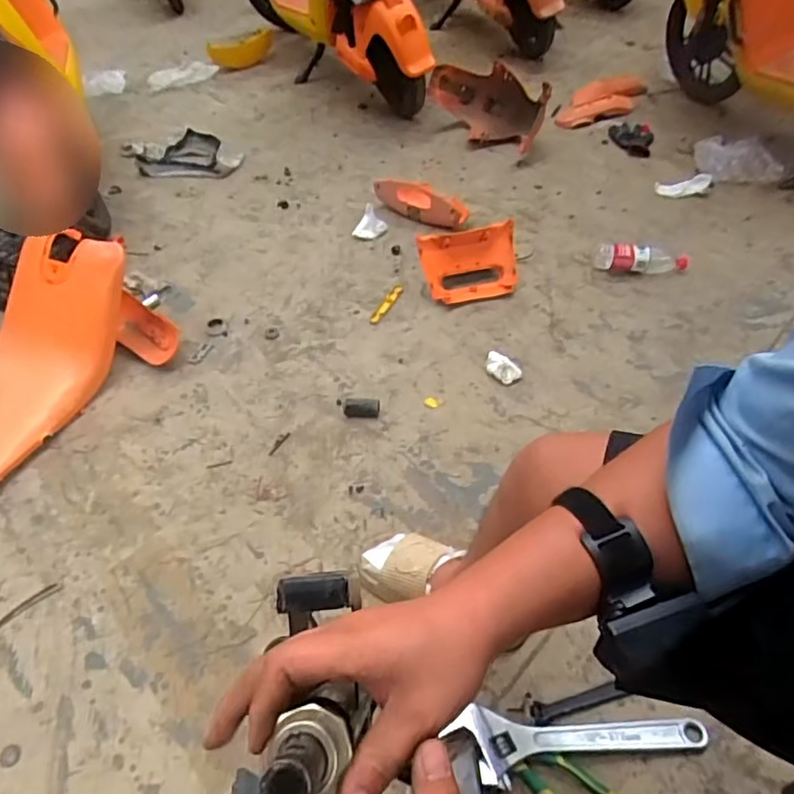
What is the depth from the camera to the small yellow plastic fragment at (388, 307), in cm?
146.2
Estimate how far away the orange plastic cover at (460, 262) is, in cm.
146.1
